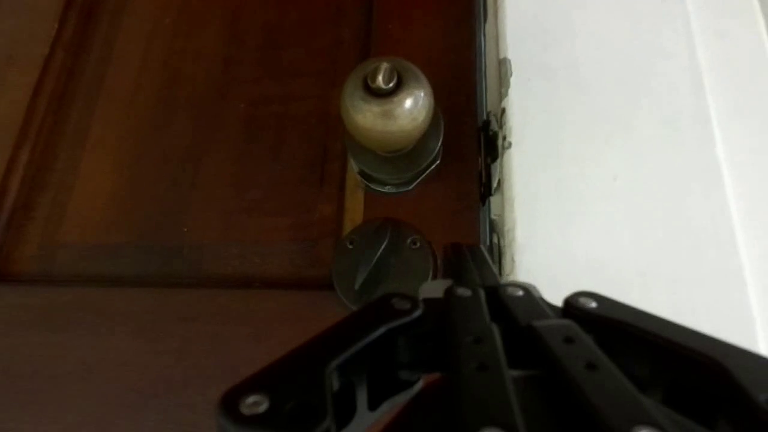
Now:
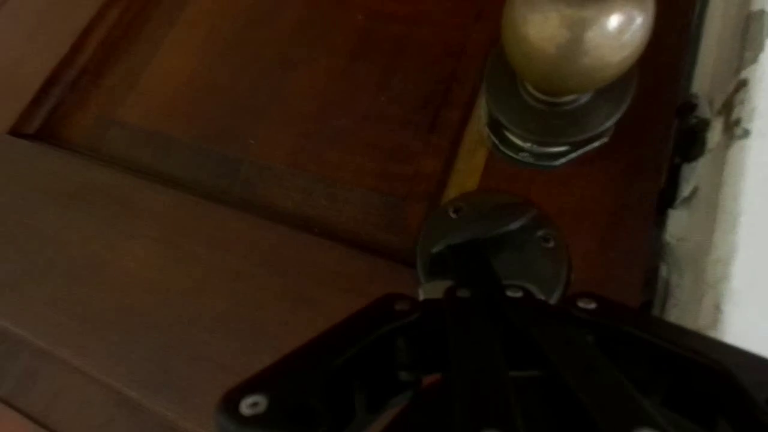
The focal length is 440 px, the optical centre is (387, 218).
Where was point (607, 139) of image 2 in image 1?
[439, 161]
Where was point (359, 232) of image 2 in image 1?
[290, 275]
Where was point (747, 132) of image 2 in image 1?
[510, 143]
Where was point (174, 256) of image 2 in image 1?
[153, 338]
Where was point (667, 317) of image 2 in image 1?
[503, 269]
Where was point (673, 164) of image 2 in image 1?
[487, 163]
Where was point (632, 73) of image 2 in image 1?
[437, 118]
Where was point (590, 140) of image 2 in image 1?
[427, 167]
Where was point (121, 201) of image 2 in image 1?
[92, 309]
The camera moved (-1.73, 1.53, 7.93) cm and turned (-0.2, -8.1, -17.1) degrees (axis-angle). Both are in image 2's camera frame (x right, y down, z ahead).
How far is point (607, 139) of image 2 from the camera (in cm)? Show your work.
Same point in image 1: (439, 161)
Lens distortion: small
Without the rotation = (439, 161) rotated by (0.2, 8.1, 17.1) degrees = (518, 186)
Disparity in x = 518 − 607 = -89 px
Pixels from centre = 518 − 387 = 131 px
Depth = (focal length × move right − pixels from centre × move ahead) ÷ disparity = (440 × (-1.73) − 131 × 7.93) ÷ (-89) = (-761.2 − 1038.83) ÷ (-89) = -1800.03 ÷ (-89) = 20.2 cm
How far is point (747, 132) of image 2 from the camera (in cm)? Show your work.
Same point in image 1: (510, 143)
Lens distortion: small
Without the rotation = (510, 143) rotated by (0.2, 8.1, 17.1) degrees = (598, 189)
Disparity in x = 598 − 747 = -149 px
Pixels from centre = 598 − 387 = 211 px
Depth = (focal length × move right − pixels from centre × move ahead) ÷ disparity = (440 × (-1.73) − 211 × 7.93) ÷ (-149) = (-761.2 − 1673.23) ÷ (-149) = -2434.43 ÷ (-149) = 16.3 cm
